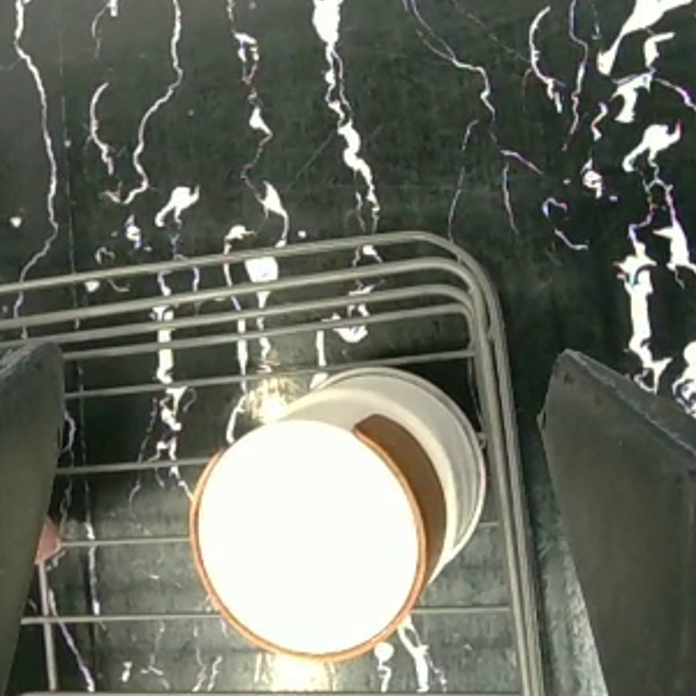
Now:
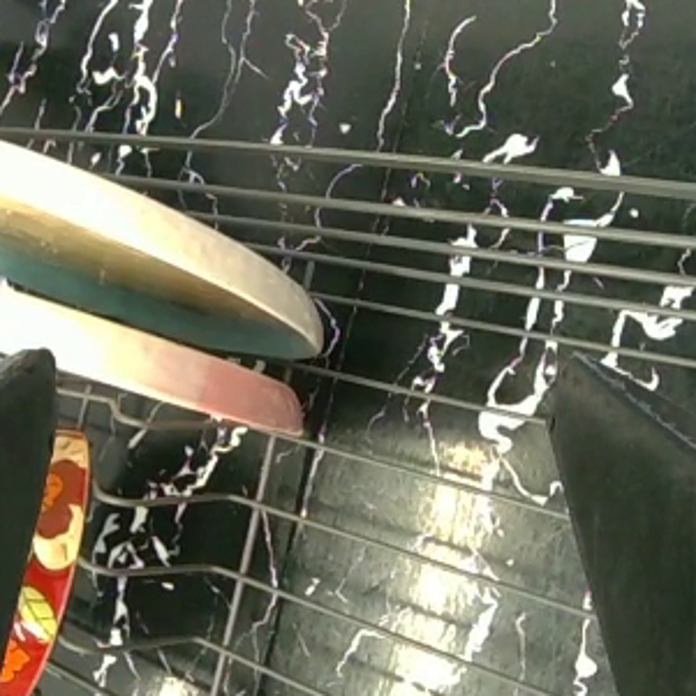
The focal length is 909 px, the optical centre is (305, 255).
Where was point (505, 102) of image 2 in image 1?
[159, 159]
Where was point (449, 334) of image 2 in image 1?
[175, 392]
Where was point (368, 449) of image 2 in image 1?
[136, 524]
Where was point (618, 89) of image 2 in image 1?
[255, 122]
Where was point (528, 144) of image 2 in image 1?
[191, 194]
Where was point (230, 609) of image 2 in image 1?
out of view
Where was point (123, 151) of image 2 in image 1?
out of view
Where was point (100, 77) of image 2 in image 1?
out of view
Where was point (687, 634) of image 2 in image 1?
on the gripper
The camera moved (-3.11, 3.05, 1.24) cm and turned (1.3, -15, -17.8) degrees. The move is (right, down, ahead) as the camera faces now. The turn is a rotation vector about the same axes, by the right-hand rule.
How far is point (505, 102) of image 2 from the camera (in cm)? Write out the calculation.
Match in image 1: (159, 159)
Lens distortion: small
Without the rotation = (159, 159) rotated by (-1.3, 15, 17.8) degrees = (428, 177)
Parallax in x = 428 − 505 = -77 px
Pixels from centre = 428 − 305 = 123 px
Depth = (focal length × move right − pixels from centre × move ahead) ÷ parallax = (909 × (-3.11) − 123 × 1.24) ÷ (-77) = (-2826.99 − 152.52) ÷ (-77) = -2979.51 ÷ (-77) = 38.7 cm
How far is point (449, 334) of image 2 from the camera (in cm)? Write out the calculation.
Match in image 1: (175, 392)
Lens distortion: small
Without the rotation = (175, 392) rotated by (-1.3, 15, 17.8) degrees = (372, 402)
Parallax in x = 372 − 449 = -77 px
Pixels from centre = 372 − 305 = 67 px
Depth = (focal length × move right − pixels from centre × move ahead) ÷ parallax = (909 × (-3.11) − 67 × 1.24) ÷ (-77) = (-2826.99 − 83.08) ÷ (-77) = -2910.07 ÷ (-77) = 37.8 cm
